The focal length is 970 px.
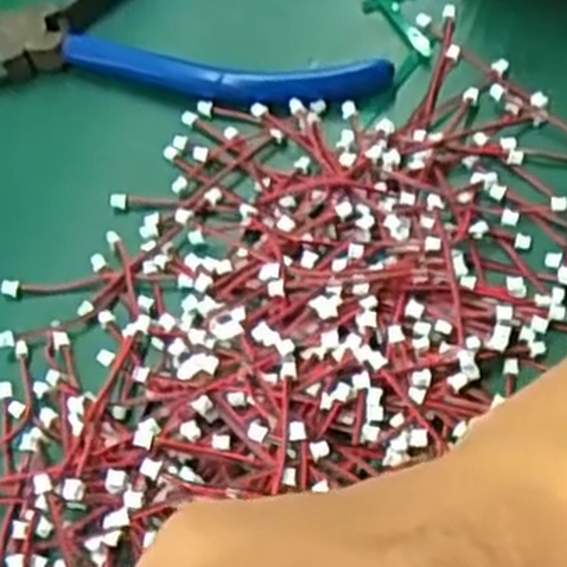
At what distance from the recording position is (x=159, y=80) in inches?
13.36

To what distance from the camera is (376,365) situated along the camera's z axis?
26.7cm

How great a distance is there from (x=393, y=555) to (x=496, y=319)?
0.418 feet

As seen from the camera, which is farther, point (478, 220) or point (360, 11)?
point (360, 11)

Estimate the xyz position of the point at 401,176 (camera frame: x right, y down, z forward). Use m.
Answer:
(0.037, -0.033, 0.304)

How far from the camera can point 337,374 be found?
27.0cm

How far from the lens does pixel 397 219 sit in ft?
0.968

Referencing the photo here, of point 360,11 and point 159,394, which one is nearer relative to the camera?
point 159,394

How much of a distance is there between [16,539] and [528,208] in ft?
0.582

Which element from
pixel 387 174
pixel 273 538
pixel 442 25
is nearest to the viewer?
pixel 273 538

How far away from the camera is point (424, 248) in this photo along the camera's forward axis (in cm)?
28.9

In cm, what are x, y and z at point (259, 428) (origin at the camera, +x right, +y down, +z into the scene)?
(-0.6, 3.9, 26.2)

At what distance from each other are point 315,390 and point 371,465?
0.026m

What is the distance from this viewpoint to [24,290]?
1.017 feet

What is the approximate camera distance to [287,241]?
0.962 ft

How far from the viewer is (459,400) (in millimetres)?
263

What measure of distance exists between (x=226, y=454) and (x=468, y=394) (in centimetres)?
6.9

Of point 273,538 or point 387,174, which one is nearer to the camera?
point 273,538

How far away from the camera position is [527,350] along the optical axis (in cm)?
27.6

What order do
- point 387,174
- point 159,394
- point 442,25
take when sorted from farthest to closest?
point 442,25 → point 387,174 → point 159,394

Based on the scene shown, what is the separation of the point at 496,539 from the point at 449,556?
0.036ft

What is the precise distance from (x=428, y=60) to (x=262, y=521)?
215 millimetres

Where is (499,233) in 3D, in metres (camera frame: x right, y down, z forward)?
(0.066, -0.015, 0.294)
